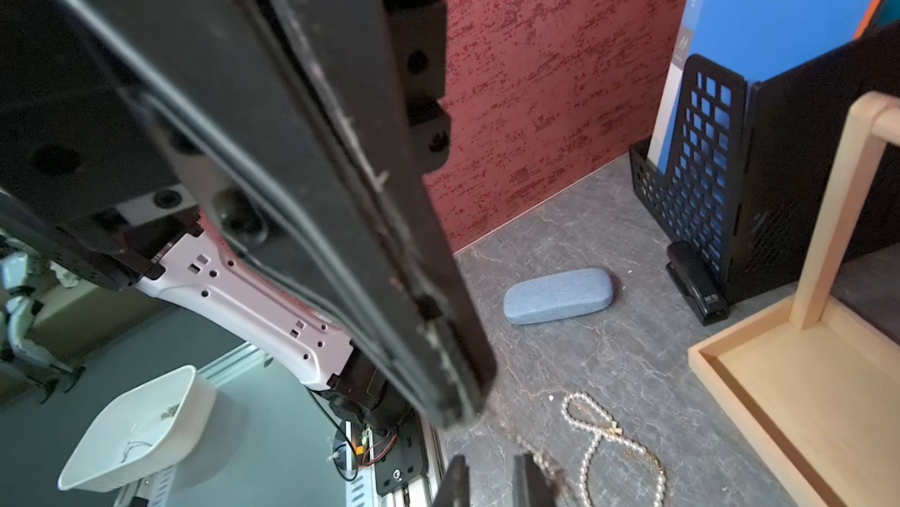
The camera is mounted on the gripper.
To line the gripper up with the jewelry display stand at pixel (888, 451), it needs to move 34.9cm to the right.
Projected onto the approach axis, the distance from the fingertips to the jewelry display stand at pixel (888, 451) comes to 16.0cm.
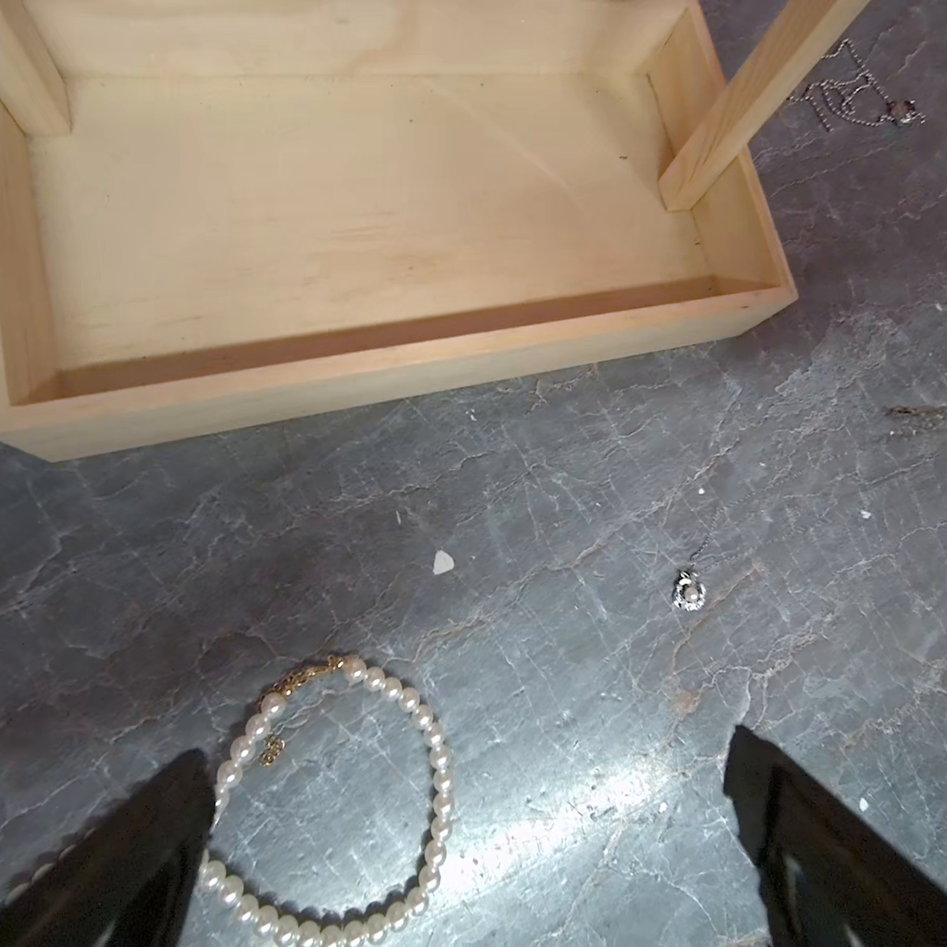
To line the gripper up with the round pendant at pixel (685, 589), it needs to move 9.3cm to the right.
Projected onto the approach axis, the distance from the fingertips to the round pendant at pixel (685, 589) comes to 12.7cm.
